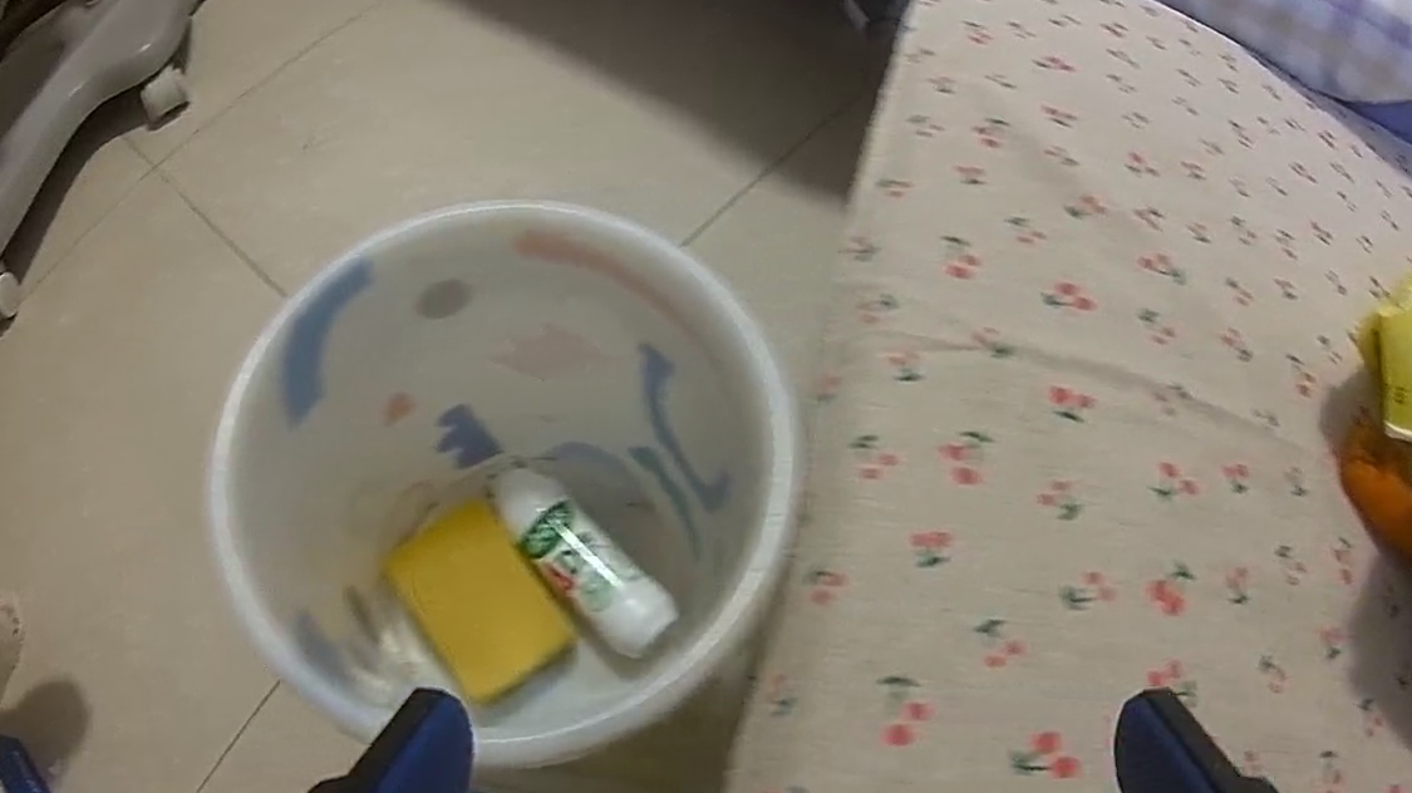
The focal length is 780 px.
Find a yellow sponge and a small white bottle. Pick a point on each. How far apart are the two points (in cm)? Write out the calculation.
Yellow sponge: at (476, 614), depth ≈ 33.6 cm
Small white bottle: at (584, 562), depth ≈ 35.3 cm
Difference across the image ≈ 5.5 cm
Depth difference = 35.3 - 33.6 = 1.7 cm
Total distance = sqrt(difference across the image^2 + depth difference^2) = sqrt(5.5^2 + 1.7^2) = 5.8 cm
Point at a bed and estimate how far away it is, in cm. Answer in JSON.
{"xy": [1075, 496], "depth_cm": 22.3}
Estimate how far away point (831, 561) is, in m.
0.213
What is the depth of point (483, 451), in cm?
37.2
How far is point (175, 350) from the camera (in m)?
0.517
